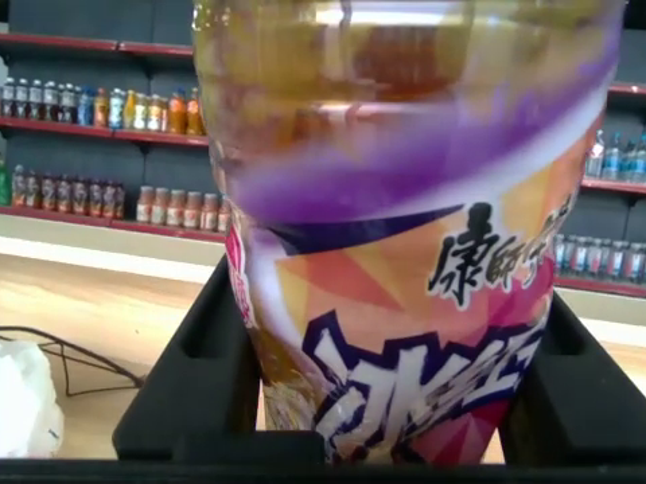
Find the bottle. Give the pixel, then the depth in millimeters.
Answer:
(405, 230), 61 millimeters

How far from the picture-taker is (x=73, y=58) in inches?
72.82

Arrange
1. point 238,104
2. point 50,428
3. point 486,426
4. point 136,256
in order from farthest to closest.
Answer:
point 136,256 > point 50,428 > point 486,426 > point 238,104

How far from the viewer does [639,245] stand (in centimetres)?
163.6

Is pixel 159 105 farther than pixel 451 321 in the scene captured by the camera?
Yes

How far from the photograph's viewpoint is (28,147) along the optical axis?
75.24 inches

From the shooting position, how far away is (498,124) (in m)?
0.056

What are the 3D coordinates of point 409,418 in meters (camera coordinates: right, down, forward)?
(0.015, 0.031, 0.076)

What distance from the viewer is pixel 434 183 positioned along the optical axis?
0.189 feet

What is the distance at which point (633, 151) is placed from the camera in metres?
1.527

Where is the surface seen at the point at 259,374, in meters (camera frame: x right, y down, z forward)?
(-0.013, 0.027, 0.091)

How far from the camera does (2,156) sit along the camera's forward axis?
1.850m

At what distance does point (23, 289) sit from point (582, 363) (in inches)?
28.29

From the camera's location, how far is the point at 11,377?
0.375 metres

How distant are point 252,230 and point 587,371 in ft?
0.203

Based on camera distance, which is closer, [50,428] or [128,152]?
[50,428]

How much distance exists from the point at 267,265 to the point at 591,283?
1809mm

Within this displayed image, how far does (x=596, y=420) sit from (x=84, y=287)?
2.140 ft
